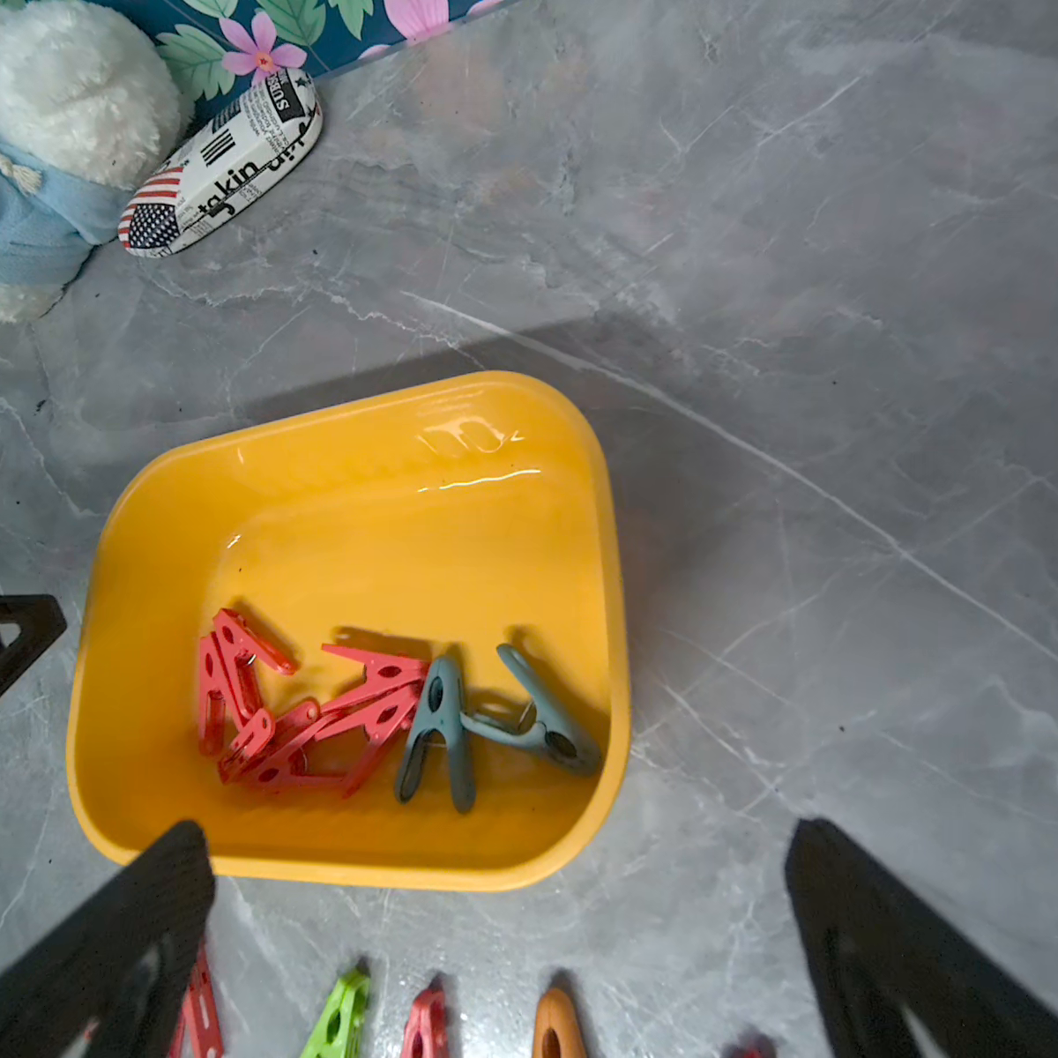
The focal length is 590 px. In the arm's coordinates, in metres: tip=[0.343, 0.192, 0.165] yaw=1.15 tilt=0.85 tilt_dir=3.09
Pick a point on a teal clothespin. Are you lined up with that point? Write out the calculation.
Teal clothespin: pixel (555, 736)
Where the gripper would land, going straight down: (600, 795)
Gap right in the image ≈ -0.029 m
Gap up in the image ≈ 0.014 m
Image right, in the arm's axes = (cos(yaw), sin(yaw)) = (cos(1.15), sin(1.15)) = (0.408, 0.913)
Image up, in the arm's axes = (-sin(yaw), cos(yaw)) = (-0.913, 0.408)
Move = gap right * image right + gap up * image up = -0.029 * (0.408, 0.913) + 0.014 * (-0.913, 0.408) = (-0.025, -0.021) m
Target = tip + move = (0.343, 0.192) + (-0.025, -0.021) = (0.318, 0.171) m
Length of the move = sqrt((-0.025)^2 + (-0.021)^2) = 0.033 m
Lined up (within 0.02 m)? 0.033 >= 0.02, so no
